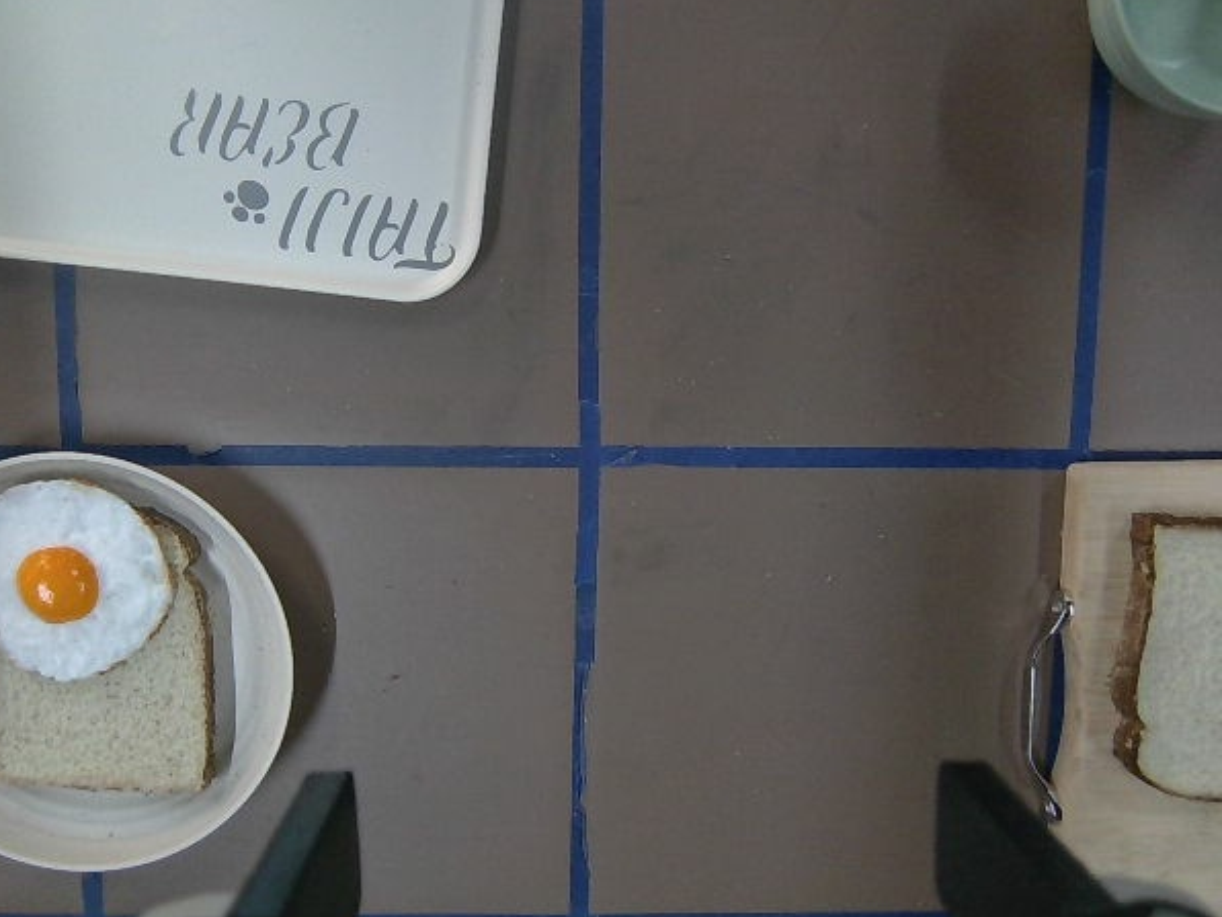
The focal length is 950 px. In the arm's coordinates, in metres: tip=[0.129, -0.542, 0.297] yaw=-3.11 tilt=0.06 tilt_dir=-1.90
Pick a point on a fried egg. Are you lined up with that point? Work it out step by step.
Fried egg: at (66, 575)
Where the gripper would land: (583, 531)
Offset right in the picture ≈ -0.232 m
Offset up in the picture ≈ -0.011 m
Picture right, in the arm's axes = (cos(yaw), sin(yaw)) = (cos(-3.11), sin(-3.11)) = (-1.000, -0.032)
Picture up, in the arm's axes = (-sin(yaw), cos(yaw)) = (0.032, -1.000)
Move = offset right · picture right + offset up · picture up = -0.232 · (-1.000, -0.032) + (-0.011) · (0.032, -1.000) = (0.232, 0.018) m
New position = tip + move = (0.129, -0.542) + (0.232, 0.018) = (0.361, -0.524) m
Distance to move = √(0.232² + 0.018²) = 0.233 m
Lined up (within 0.02 m)? 0.233 ≥ 0.02, so no
